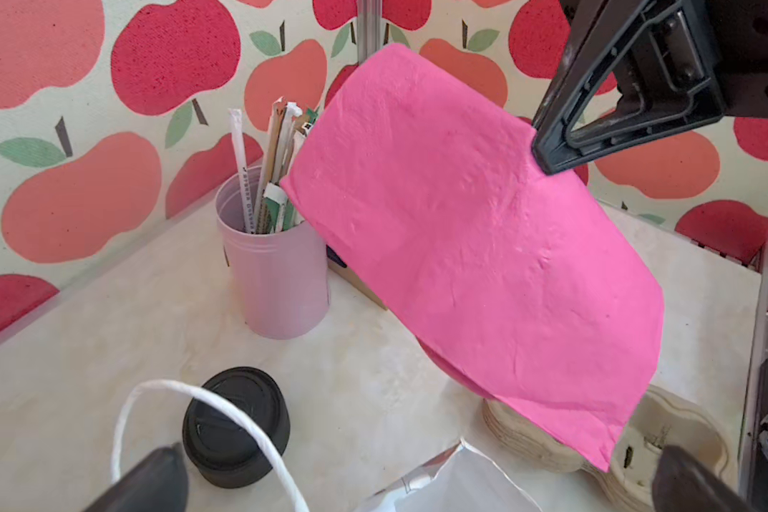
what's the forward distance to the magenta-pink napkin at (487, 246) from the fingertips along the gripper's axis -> The magenta-pink napkin at (487, 246): 10.3 centimetres.
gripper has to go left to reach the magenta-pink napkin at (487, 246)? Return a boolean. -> False
